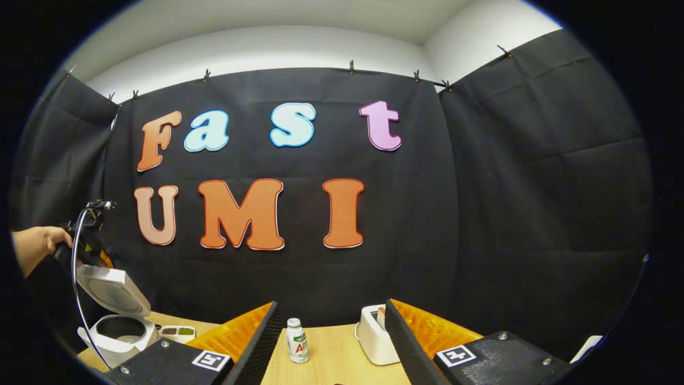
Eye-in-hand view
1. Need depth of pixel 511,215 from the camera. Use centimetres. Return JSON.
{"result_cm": 62.5}
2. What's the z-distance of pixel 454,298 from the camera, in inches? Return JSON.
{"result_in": 31.1}
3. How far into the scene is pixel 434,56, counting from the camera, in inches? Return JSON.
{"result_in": 65.2}
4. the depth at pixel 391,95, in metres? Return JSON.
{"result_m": 0.976}
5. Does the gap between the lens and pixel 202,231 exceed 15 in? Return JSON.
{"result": true}
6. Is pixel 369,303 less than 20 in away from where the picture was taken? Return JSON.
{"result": false}
